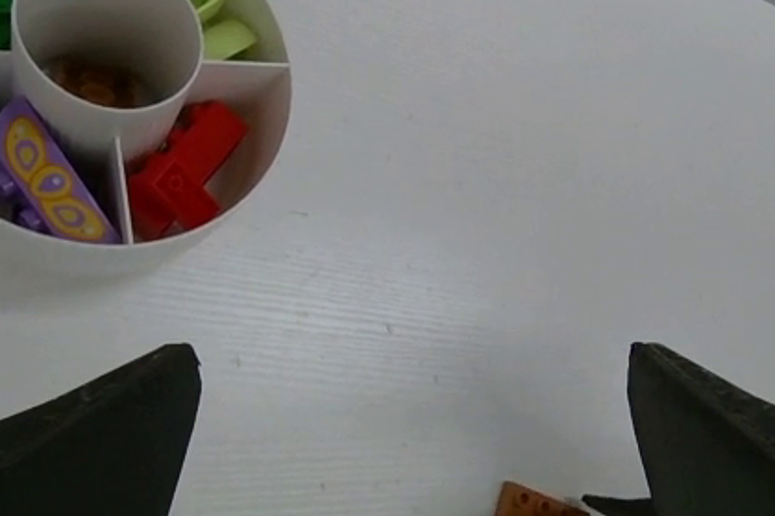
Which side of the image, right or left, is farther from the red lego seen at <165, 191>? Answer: right
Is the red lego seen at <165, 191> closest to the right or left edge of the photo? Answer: left
